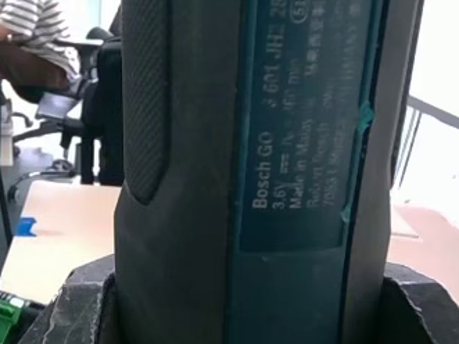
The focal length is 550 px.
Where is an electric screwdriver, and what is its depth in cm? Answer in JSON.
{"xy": [271, 14], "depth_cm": 5.5}
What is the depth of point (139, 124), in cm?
6.4
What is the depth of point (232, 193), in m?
0.060
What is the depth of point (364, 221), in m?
0.065
